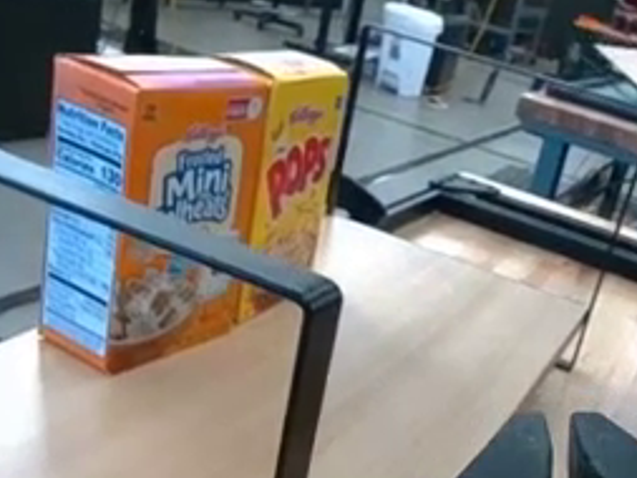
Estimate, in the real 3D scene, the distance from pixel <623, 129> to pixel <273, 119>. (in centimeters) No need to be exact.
approximately 159cm
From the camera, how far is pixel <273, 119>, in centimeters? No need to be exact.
approximately 38cm
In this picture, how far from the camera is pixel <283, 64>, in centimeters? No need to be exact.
approximately 40cm
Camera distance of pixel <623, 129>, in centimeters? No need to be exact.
approximately 179cm
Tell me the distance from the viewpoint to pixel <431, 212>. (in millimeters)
approximately 813mm
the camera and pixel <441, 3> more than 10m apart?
no
